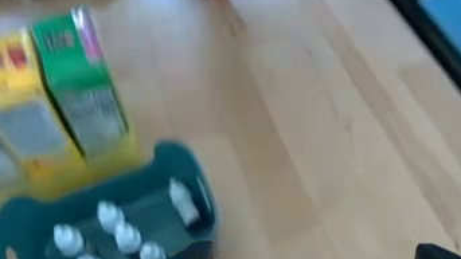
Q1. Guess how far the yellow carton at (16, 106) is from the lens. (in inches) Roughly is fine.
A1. 11 in

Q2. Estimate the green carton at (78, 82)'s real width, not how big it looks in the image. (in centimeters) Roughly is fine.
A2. 4 cm

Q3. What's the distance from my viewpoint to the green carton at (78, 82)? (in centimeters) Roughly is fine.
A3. 29 cm

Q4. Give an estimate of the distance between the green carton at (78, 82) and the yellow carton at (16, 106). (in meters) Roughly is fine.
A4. 0.04 m

